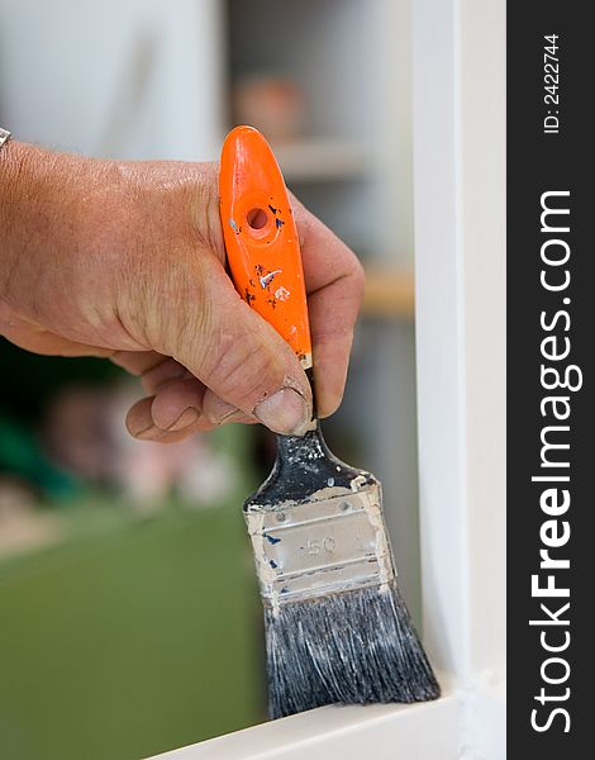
How long would the brush bristles @ (344, 652) be if I held it up to a ruler? Give it in cm. Return JSON. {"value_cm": 5.8}
how long is the paintbrush actually, not in the image
Give it in cm. Return JSON. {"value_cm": 21.8}
10 cm: is the paintbrush wider than that? Return JSON. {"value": false}
Okay, and how long is the metal ferrule? Give it in cm. Return JSON. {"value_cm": 4.9}
What would you say the width of the orange brush handle is? Give it in cm. Return JSON. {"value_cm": 2.6}
I want to know how far the paintbrush is from the camera. Give it in cm. Return JSON. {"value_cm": 60.5}
